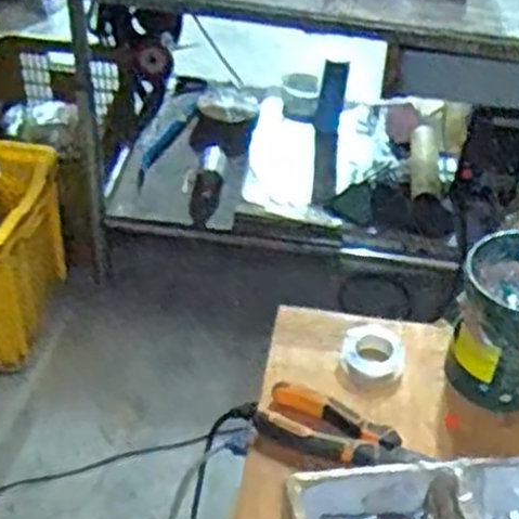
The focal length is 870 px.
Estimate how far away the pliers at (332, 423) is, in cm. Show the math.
Opposite edges: (273, 390), (408, 458)
Real span parallel to the image plane ≈ 13.1 cm
Apparent span = √((408 - 273)² + (458 - 390)²) = 151 px
Depth = focal length × real span / apparent span = 870 × 13.1 / 151 = 75.5 cm
